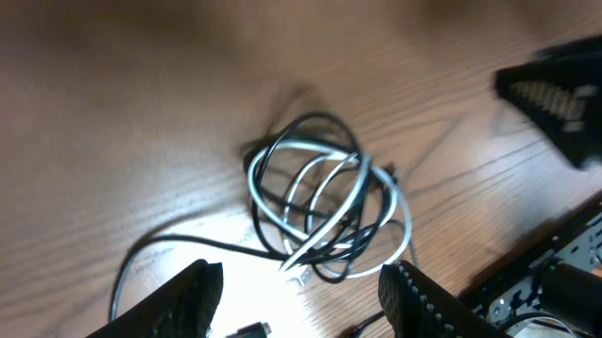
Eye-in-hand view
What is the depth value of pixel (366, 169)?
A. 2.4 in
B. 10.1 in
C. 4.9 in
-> B. 10.1 in
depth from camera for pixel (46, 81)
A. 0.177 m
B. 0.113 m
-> A. 0.177 m
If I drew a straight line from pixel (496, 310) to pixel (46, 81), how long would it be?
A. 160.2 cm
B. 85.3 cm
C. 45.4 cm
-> C. 45.4 cm
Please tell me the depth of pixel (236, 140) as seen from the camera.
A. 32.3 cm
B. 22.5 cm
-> B. 22.5 cm
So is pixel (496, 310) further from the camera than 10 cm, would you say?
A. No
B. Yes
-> B. Yes
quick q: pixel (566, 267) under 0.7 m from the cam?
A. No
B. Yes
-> B. Yes
